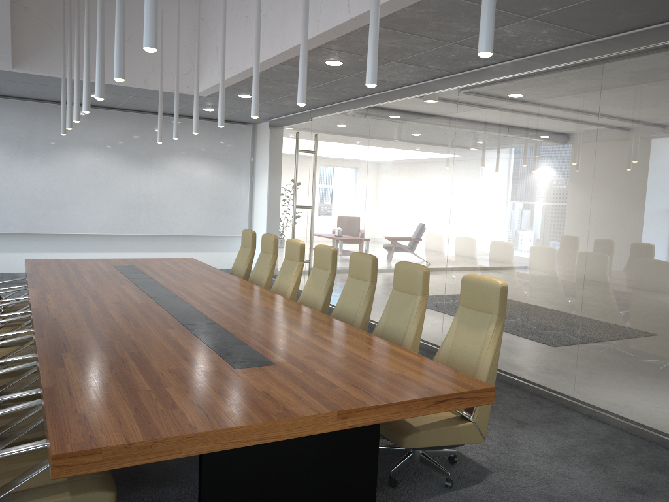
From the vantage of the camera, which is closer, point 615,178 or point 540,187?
point 615,178

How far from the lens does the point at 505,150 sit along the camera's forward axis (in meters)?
6.39

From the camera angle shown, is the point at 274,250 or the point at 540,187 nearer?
the point at 540,187

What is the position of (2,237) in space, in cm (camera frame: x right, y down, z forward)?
(-630, -25, 1099)

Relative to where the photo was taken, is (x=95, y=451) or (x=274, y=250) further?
(x=274, y=250)

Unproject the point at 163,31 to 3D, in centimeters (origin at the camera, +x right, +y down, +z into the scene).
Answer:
(-264, -339, 896)

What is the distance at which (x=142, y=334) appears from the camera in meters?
4.13

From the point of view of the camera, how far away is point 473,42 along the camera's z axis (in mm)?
5631

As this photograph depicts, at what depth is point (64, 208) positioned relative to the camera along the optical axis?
36.9 ft

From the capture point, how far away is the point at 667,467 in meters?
4.45

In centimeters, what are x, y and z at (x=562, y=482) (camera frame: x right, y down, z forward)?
(162, 164, 412)

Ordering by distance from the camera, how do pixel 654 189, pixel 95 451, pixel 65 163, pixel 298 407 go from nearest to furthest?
1. pixel 95 451
2. pixel 298 407
3. pixel 654 189
4. pixel 65 163

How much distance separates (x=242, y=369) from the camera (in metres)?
3.42

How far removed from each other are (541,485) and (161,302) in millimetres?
3487

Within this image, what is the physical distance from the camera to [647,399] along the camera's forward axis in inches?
195

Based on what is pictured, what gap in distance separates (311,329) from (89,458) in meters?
2.41

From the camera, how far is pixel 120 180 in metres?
11.7

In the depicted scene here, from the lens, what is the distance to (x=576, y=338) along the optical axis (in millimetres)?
5582

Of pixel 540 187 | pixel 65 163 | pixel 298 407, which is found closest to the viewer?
pixel 298 407

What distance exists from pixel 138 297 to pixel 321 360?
2557mm

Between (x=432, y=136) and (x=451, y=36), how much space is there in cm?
209

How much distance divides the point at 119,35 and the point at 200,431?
264 centimetres

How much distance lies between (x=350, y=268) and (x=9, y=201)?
8.04m
